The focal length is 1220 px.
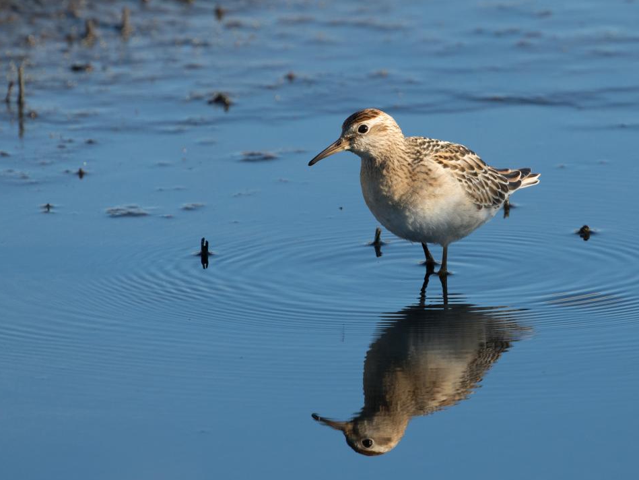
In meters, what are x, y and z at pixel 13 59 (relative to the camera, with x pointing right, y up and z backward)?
(-3.36, 1.97, -13.27)

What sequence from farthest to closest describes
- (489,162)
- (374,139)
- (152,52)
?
(152,52) → (489,162) → (374,139)

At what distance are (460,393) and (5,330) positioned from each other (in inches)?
113

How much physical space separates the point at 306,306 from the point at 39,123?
485 cm

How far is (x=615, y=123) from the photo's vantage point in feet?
38.1

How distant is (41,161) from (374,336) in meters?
4.60

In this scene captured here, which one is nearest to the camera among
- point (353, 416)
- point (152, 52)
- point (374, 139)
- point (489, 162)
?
point (353, 416)

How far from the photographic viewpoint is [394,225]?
8689 millimetres

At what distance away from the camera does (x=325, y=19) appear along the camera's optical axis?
14.8m

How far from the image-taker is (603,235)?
9.10 meters

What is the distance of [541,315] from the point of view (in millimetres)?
7688

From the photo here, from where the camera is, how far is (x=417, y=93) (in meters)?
12.5

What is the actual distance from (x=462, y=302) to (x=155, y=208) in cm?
292

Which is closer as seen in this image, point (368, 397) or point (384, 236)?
point (368, 397)

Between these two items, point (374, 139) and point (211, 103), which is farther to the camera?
point (211, 103)

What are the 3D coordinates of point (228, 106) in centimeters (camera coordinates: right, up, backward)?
(-91, 133, -1220)

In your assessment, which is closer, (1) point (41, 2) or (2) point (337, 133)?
(2) point (337, 133)

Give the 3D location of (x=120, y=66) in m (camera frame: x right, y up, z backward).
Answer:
(-2.16, 1.89, -13.23)

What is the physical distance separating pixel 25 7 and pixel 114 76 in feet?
7.21

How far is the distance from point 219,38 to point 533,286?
699cm

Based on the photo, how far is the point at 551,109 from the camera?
1204 cm

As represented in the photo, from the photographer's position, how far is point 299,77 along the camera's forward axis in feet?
42.5

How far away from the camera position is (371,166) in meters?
8.87
